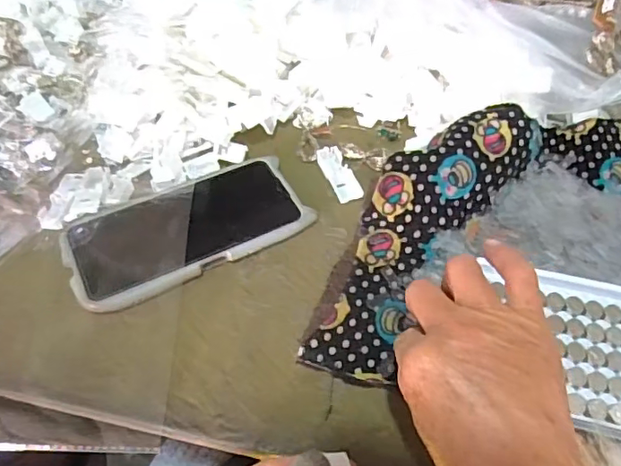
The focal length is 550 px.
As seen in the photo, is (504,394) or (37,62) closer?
(504,394)

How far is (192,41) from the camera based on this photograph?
48.2 cm

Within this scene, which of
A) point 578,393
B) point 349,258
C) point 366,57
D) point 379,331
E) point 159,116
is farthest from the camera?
point 366,57

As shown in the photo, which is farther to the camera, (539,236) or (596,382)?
(539,236)

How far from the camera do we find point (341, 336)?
0.359 meters

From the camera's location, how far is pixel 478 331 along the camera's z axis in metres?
0.268

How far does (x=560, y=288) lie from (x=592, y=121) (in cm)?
17.9

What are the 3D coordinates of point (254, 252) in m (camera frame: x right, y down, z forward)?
(-0.041, 0.014, 0.404)

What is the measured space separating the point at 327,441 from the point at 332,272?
11.8cm

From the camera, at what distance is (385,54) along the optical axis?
1.662 ft

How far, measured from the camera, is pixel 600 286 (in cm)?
35.8

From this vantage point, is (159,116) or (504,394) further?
(159,116)

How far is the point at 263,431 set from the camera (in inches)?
12.63

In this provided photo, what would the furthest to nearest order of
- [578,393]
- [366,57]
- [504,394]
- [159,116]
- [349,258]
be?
[366,57]
[159,116]
[349,258]
[578,393]
[504,394]

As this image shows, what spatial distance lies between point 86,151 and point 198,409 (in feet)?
0.835

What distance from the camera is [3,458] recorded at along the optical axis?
1.659 feet

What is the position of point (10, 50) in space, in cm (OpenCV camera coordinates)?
(-26.0, -15.8, 48.1)

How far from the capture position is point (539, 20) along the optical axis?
1.461 ft

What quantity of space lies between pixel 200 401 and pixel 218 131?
22.5cm

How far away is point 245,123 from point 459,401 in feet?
0.966

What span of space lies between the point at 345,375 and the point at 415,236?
0.117m

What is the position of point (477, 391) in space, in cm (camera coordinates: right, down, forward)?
(7.7, 7.3, 25.6)

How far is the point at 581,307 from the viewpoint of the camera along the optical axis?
34.3cm
